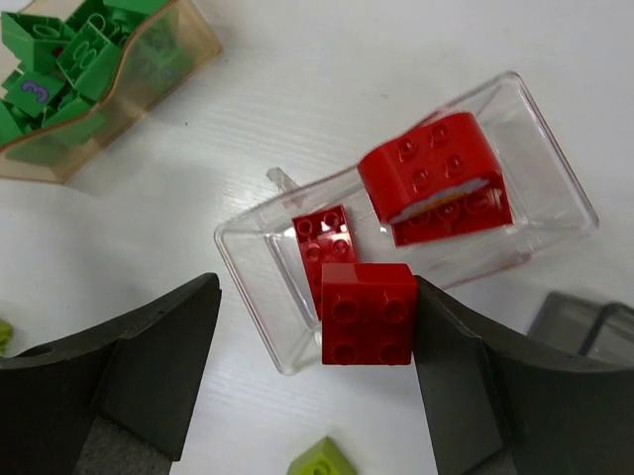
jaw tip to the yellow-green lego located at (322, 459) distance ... 0.143 meters
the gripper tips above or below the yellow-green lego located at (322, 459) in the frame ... above
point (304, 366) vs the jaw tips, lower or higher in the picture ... lower
